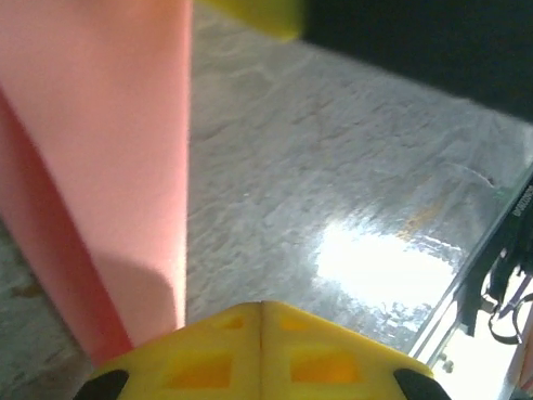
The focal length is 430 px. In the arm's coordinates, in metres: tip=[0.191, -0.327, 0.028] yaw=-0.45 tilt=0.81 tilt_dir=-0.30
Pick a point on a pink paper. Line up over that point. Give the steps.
Pink paper: pixel (79, 38)
Where the gripper would land: (210, 295)
Error right in the picture ≈ -0.024 m
Error up in the picture ≈ 0.062 m
Picture right, in the arm's axes = (cos(yaw), sin(yaw)) = (cos(-0.45), sin(-0.45)) = (0.900, -0.435)
Picture up, in the arm's axes = (-sin(yaw), cos(yaw)) = (0.435, 0.900)
Move = error right × picture right + error up × picture up = -0.024 × (0.900, -0.435) + 0.062 × (0.435, 0.900) = (0.005, 0.066) m
New position = tip + move = (0.191, -0.327) + (0.005, 0.066) = (0.196, -0.261) m
Length of the move = √(0.005² + 0.066²) = 0.066 m
Lined up before the move (within 0.02 m)? 0.066 ≥ 0.02, so no
